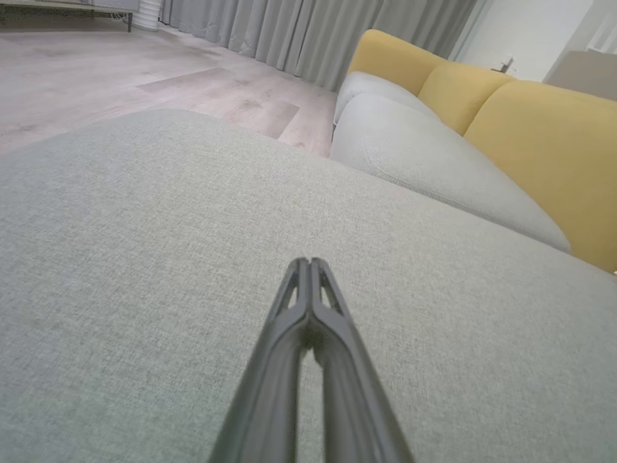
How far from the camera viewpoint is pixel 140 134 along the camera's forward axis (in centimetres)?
33.9

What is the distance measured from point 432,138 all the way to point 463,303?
808mm

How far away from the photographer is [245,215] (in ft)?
0.856

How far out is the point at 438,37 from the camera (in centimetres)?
310.1

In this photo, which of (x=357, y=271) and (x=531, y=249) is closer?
(x=357, y=271)

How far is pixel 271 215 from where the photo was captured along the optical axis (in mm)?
272

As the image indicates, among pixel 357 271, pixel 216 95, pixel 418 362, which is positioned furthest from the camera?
pixel 216 95

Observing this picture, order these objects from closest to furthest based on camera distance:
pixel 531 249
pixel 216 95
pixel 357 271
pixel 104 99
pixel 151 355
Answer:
pixel 151 355
pixel 357 271
pixel 531 249
pixel 104 99
pixel 216 95

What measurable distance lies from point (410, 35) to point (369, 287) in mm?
3615

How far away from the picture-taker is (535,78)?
165.3 centimetres

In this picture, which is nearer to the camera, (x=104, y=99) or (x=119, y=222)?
(x=119, y=222)

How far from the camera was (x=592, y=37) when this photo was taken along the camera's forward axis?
1443 mm

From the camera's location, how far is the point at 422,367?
0.649 feet

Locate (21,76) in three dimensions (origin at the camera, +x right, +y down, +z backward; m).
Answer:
(-1.109, -0.600, -1.176)

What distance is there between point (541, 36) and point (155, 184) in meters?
2.307

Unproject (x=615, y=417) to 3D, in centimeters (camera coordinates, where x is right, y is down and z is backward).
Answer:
(23.1, 14.0, -21.6)

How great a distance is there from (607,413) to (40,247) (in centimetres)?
40.5

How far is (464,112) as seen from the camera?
1609mm

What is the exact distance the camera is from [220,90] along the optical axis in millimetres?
1923

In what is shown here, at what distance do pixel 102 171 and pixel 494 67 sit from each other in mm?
2601

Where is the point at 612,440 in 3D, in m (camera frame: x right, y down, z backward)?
(0.214, 0.147, -0.200)

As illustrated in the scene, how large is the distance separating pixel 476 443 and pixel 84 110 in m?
1.437

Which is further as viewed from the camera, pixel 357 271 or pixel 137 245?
pixel 357 271
